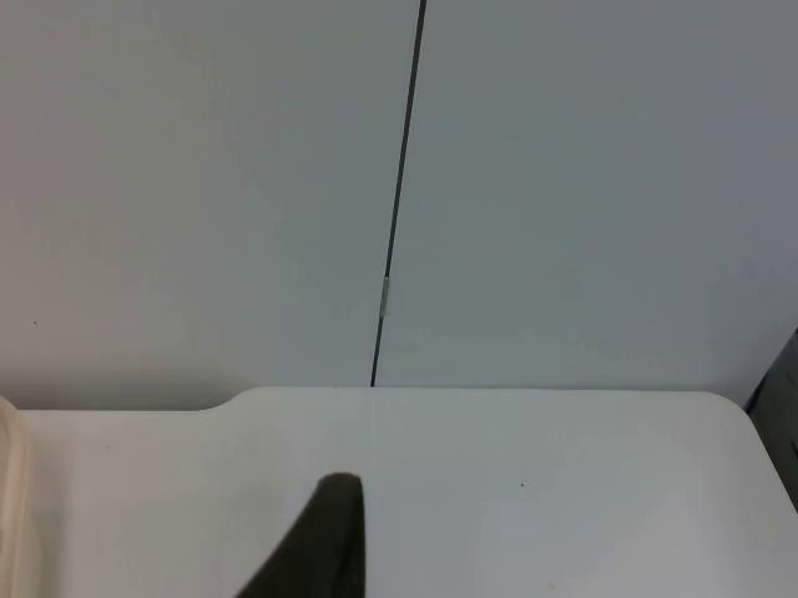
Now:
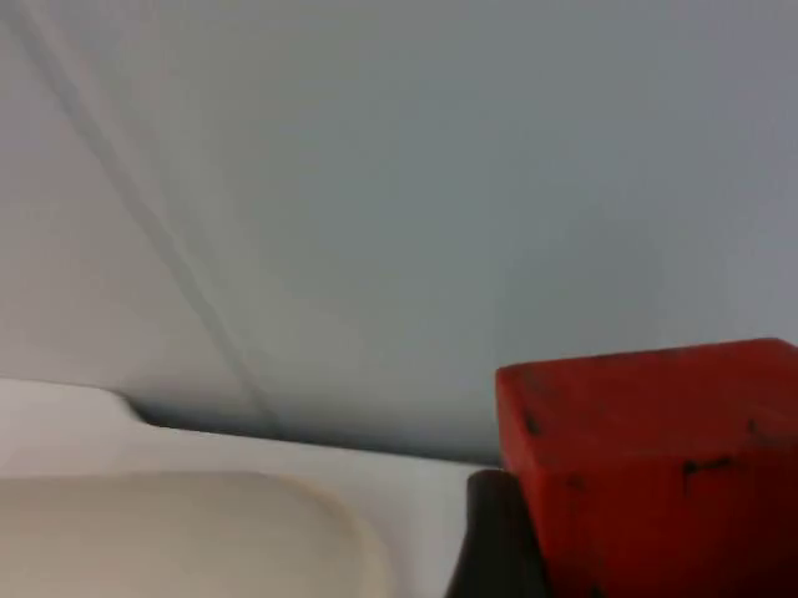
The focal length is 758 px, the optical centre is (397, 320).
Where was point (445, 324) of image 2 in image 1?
[82, 280]
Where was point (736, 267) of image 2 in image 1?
[283, 215]
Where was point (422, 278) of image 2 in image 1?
[56, 234]
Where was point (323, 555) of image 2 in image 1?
out of view
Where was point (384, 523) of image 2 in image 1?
[34, 469]
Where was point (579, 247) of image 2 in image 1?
[175, 201]
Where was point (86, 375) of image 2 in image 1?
out of view
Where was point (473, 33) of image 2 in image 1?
[69, 25]
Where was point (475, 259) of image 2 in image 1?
[98, 214]
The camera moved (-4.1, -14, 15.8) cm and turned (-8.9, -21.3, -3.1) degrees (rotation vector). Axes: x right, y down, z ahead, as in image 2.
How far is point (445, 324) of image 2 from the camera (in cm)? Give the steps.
Match in image 1: (82, 280)
Lens distortion: small
With the camera's turn undone = (82, 280) rotated by (8.9, 21.3, 3.1) degrees = (383, 158)
Shift in y = 158 − 324 = -166 px
Pixels from centre = 158 − 320 = -162 px
Depth = (focal length × move down − pixels from centre × move ahead) / shift = (758 × (-14) − (-162) × 15.8) / (-166) = (-10612 − (-2559.6)) / (-166) = -8052.4 / (-166) = 48.5 cm
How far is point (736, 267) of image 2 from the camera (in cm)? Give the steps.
Match in image 1: (283, 215)
Lens distortion: small
With the camera's turn undone = (283, 215) rotated by (8.9, 21.3, 3.1) degrees = (580, 89)
Shift in y = 89 − 267 = -178 px
Pixels from centre = 89 − 320 = -231 px
Depth = (focal length × move down − pixels from centre × move ahead) / shift = (758 × (-14) − (-231) × 15.8) / (-178) = (-10612 − (-3649.8)) / (-178) = -6962.2 / (-178) = 39.1 cm
